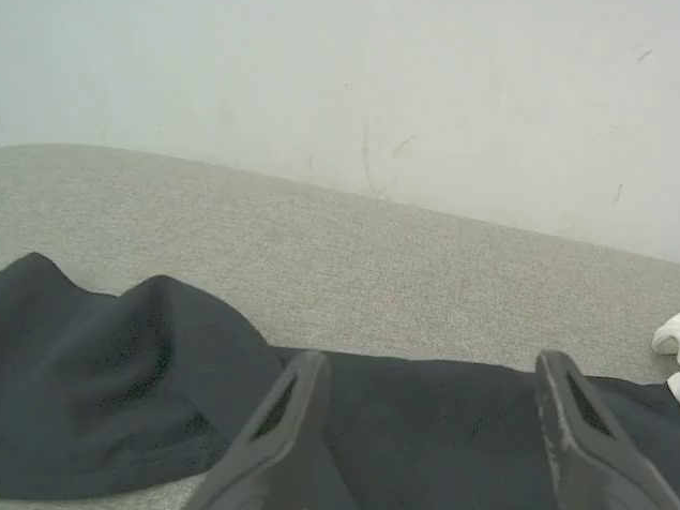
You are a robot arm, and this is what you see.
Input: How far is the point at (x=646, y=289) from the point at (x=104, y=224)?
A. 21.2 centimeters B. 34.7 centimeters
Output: B
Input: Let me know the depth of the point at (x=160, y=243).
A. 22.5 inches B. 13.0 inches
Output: B
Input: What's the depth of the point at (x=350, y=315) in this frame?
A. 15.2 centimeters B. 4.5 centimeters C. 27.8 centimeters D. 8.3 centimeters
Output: C
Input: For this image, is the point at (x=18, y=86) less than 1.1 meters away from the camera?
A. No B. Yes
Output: B
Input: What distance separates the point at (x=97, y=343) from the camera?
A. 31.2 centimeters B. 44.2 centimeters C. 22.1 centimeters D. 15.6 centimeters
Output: C
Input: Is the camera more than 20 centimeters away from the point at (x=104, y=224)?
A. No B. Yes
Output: B
